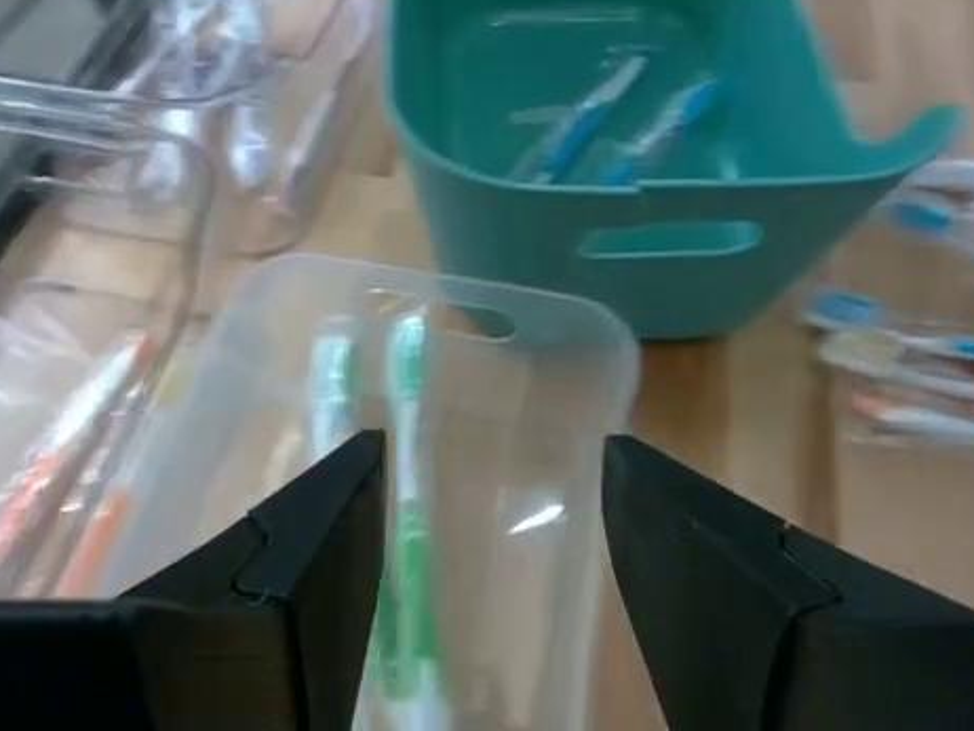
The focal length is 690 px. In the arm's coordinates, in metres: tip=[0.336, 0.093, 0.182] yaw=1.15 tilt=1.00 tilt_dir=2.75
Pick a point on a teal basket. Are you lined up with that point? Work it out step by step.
Teal basket: pixel (679, 247)
Spot straight below the gripper: (490, 696)
Gap right in the picture ≈ 0.073 m
Gap up in the picture ≈ 0.127 m
Picture right, in the arm's axes = (cos(yaw), sin(yaw)) = (cos(1.15), sin(1.15)) = (0.408, 0.913)
Picture up, in the arm's axes = (-sin(yaw), cos(yaw)) = (-0.913, 0.408)
Move = gap right × picture right + gap up × picture up = 0.073 × (0.408, 0.913) + 0.127 × (-0.913, 0.408) = (-0.086, 0.118) m
Target = tip + move = (0.336, 0.093) + (-0.086, 0.118) = (0.250, 0.211) m
Length of the move = √((-0.086)² + 0.118²) = 0.146 m
Lined up (within 0.02 m)? 0.146 ≥ 0.02, so no
